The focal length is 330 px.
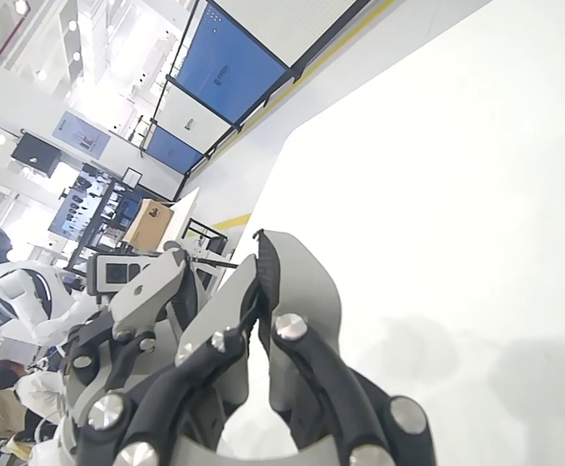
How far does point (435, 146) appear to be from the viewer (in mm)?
342

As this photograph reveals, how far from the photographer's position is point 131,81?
4996mm

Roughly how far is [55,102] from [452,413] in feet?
19.590

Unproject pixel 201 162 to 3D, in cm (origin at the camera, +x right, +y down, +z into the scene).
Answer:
(-125.4, -111.4, 499.9)

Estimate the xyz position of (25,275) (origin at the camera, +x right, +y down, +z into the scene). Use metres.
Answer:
(-1.140, 0.189, 1.293)

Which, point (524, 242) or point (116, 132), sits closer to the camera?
point (524, 242)

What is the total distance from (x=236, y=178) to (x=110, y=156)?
3069 millimetres

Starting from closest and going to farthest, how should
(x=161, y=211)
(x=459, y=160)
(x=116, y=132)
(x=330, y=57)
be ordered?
(x=459, y=160), (x=161, y=211), (x=330, y=57), (x=116, y=132)

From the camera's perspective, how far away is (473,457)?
185 millimetres

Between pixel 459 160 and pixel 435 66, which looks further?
pixel 435 66

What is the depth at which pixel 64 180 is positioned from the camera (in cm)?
505.6

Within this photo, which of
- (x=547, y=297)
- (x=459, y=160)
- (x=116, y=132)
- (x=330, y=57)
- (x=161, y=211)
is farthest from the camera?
(x=116, y=132)

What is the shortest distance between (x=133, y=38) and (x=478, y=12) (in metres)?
5.800

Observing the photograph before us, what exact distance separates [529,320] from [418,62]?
37.0cm

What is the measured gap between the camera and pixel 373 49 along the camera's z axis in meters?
2.003

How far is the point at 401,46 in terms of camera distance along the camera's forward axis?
176.6 cm

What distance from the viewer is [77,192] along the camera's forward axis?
4.365 m

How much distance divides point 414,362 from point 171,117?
4591mm

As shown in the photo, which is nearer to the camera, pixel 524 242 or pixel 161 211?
pixel 524 242

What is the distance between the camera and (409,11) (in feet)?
6.112

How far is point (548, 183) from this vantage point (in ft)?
0.769

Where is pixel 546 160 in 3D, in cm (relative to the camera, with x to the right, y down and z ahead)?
(19.4, -5.3, 24.4)

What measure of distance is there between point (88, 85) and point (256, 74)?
353.4 centimetres
